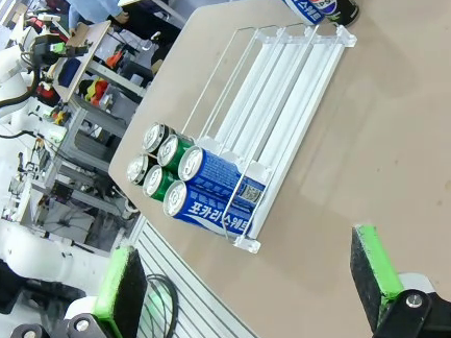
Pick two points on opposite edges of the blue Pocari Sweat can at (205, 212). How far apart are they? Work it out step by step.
True span ≈ 4.8 cm
Edge pixels: (200, 226), (212, 194)
Span in pixels = √((212 - 200)² + (226 - 194)²) = 34 px
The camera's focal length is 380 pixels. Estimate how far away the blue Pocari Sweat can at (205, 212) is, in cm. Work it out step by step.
Distance = focal length · true span / span in pixels = 380 · 4.8 / 34 = 53.6 cm
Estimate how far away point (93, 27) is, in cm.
243.3
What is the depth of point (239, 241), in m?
0.549
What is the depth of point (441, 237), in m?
0.384
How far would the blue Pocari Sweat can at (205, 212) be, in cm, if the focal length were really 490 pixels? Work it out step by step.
Distance = focal length · true span / span in pixels = 490 · 4.8 / 34 = 69.2 cm
